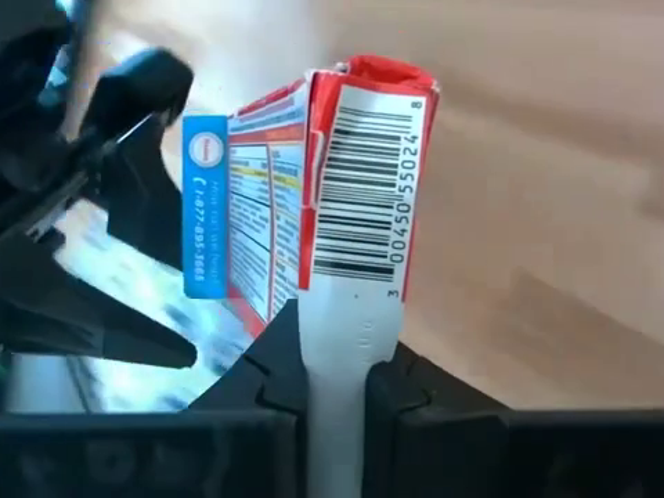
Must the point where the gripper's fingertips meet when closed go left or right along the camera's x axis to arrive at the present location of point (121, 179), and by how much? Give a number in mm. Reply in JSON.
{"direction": "left", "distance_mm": 87}

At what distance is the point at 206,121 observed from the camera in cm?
14.2

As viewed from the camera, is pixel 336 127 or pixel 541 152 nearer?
pixel 336 127

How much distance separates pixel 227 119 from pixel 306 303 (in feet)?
0.29

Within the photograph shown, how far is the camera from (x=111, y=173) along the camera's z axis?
17.9 centimetres

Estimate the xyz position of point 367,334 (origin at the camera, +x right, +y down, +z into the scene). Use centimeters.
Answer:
(0.6, 1.4, 7.5)

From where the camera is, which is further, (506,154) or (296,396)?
(506,154)

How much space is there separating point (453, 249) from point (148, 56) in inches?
5.86

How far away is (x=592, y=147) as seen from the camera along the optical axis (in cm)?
14.2

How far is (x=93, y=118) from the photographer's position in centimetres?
18.0

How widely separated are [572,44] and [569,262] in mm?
67

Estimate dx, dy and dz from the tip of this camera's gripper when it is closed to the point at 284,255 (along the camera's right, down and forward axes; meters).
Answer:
(-0.011, -0.017, 0.001)

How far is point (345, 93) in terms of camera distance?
0.07 meters

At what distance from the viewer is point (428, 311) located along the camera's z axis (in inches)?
6.81

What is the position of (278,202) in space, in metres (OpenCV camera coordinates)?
(-0.013, -0.011, 0.111)

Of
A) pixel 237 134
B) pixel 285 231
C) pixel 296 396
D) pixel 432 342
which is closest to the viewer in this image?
pixel 296 396

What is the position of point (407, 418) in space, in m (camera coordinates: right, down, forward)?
(0.009, 0.022, 0.058)

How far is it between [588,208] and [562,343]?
4.1cm

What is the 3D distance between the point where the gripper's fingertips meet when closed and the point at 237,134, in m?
0.07

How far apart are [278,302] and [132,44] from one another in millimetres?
345

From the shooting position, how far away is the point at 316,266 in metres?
0.07

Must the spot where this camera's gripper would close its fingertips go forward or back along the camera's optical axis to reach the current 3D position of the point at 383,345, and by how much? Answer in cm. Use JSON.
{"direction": "back", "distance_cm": 3.4}

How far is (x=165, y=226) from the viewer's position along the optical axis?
18.5cm

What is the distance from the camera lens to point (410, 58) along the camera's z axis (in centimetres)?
18.4

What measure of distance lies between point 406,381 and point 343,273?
19 millimetres

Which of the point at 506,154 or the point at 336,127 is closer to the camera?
the point at 336,127

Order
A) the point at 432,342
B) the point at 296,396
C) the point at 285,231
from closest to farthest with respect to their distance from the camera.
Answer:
the point at 296,396, the point at 285,231, the point at 432,342
